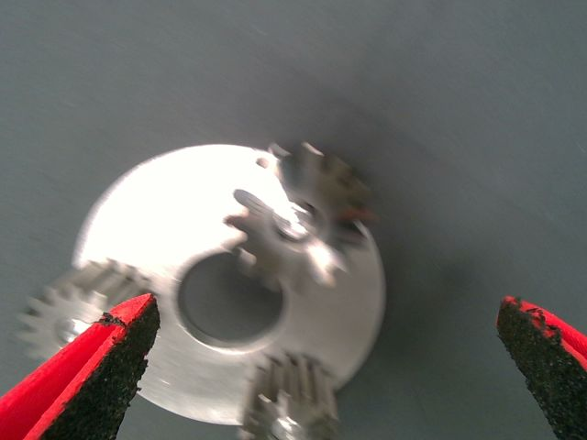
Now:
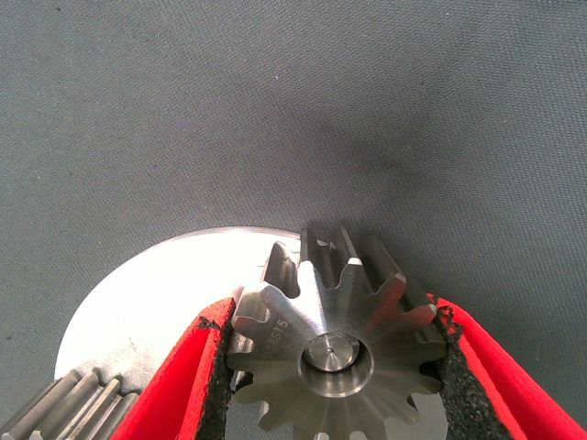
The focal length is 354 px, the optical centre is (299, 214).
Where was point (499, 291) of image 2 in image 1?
[422, 202]
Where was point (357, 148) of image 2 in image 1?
[318, 89]
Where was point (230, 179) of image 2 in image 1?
[223, 109]
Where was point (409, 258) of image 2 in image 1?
[356, 175]
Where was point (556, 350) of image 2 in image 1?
[462, 249]
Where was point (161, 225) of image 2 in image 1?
[168, 144]
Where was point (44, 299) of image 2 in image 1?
[68, 206]
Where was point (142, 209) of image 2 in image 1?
[152, 131]
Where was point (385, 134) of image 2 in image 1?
[339, 79]
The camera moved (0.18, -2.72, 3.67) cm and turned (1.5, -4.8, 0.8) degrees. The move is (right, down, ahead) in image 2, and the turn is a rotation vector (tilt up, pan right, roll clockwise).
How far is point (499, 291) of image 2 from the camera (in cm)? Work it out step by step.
Same point in image 1: (422, 202)
Lens distortion: small
Without the rotation = (422, 202) rotated by (-1.5, 4.8, -0.8) degrees = (456, 209)
Disparity in y = 209 - 291 = -82 px
Pixels from centre = 209 - 214 = -5 px
Depth = (focal length × move down - pixels from centre × move ahead) / disparity = (354 × (-2.72) - (-5) × 3.67) / (-82) = (-962.88 - (-18.35)) / (-82) = -944.53 / (-82) = 11.5 cm
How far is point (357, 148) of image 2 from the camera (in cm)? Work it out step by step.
Same point in image 1: (318, 89)
Lens distortion: small
Without the rotation = (318, 89) rotated by (-1.5, 4.8, -0.8) degrees = (346, 98)
Disparity in y = 98 - 148 = -50 px
Pixels from centre = 98 - 214 = -116 px
Depth = (focal length × move down - pixels from centre × move ahead) / disparity = (354 × (-2.72) - (-116) × 3.67) / (-50) = (-962.88 - (-425.72)) / (-50) = -537.16 / (-50) = 10.7 cm
